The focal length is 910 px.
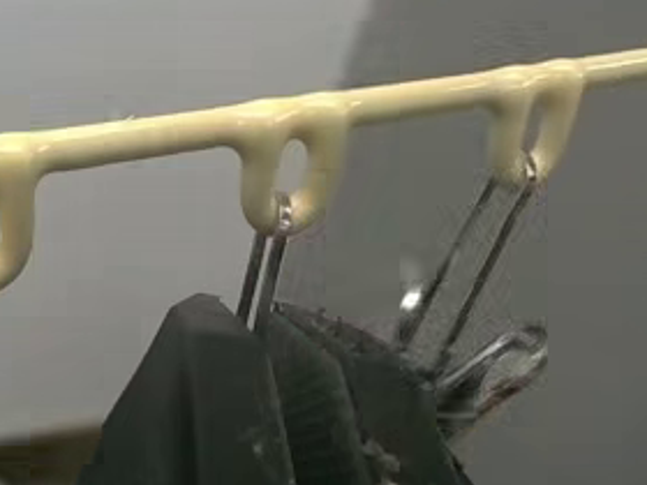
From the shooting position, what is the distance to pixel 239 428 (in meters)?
0.071

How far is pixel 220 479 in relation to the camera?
6.7 cm

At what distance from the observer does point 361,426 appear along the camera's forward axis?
0.075 metres

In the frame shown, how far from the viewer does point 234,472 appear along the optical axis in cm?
6.8

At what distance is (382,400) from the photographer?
7.8cm

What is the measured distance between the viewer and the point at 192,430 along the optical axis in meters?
0.071

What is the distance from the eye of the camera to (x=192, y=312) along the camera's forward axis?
0.088 meters
